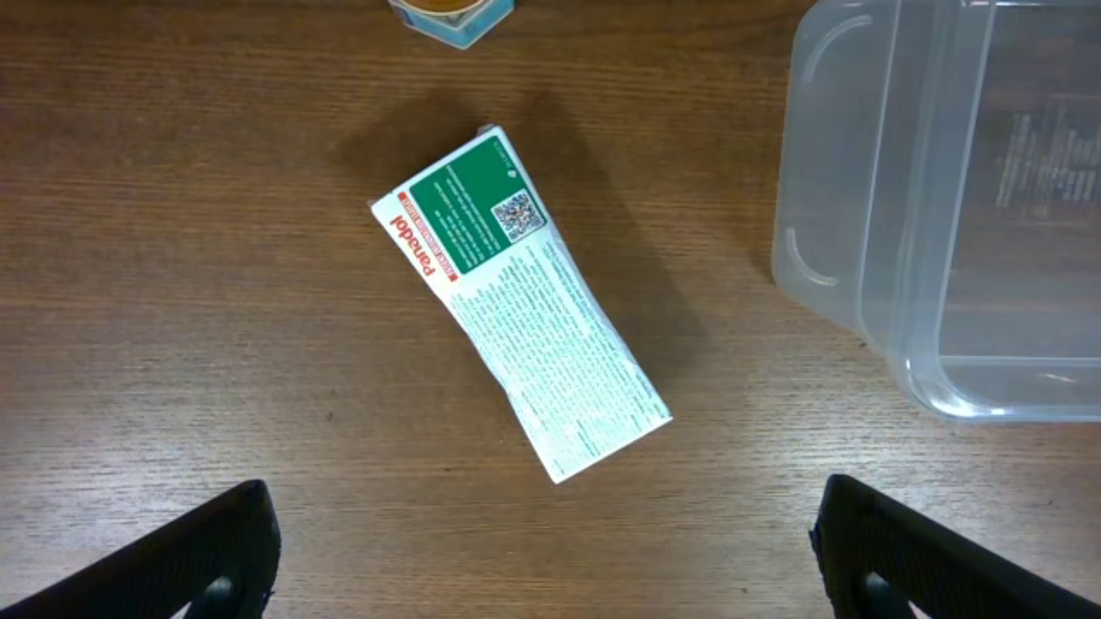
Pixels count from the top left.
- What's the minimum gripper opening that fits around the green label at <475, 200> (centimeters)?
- Around 3.4 centimetres.
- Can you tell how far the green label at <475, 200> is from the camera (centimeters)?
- Around 18.5 centimetres.
